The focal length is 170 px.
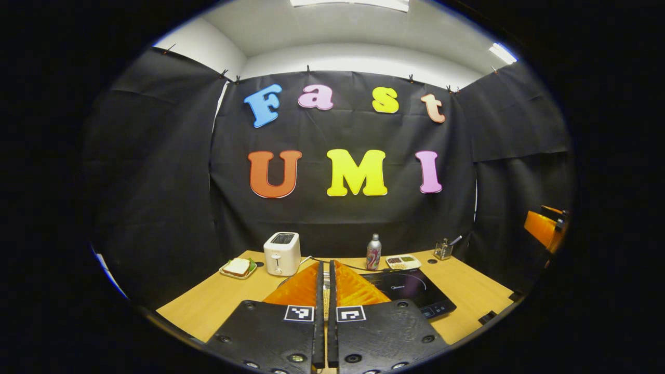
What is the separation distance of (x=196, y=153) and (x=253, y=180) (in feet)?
1.257

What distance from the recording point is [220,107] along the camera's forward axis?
761 millimetres

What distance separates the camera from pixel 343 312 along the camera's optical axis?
5.7 centimetres

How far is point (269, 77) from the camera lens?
80.6 centimetres

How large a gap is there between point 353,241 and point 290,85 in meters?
1.145

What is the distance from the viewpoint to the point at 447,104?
883 mm

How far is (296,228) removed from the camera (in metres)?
0.865

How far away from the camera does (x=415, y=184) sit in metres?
0.905

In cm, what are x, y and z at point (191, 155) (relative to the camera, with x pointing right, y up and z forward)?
(-72.3, 20.8, 61.2)

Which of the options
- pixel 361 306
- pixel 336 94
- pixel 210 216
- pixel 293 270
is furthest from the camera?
pixel 336 94

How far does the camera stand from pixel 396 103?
35.73 inches

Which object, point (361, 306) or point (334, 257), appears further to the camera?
point (334, 257)

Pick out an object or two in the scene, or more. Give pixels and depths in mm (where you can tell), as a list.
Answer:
- black induction cooktop (411, 291): 377 mm
- wooden table (218, 301)
- sandwich (238, 268): 506 mm
- metal bottle (374, 252): 617 mm
- white toaster (282, 253): 546 mm
- glass holder (443, 250)

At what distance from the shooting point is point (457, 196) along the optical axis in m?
0.847

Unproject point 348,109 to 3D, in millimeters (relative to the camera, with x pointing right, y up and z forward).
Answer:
(101, 546, 876)

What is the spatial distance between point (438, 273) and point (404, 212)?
484mm

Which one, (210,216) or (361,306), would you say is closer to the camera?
(361,306)

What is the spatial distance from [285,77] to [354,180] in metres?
0.899
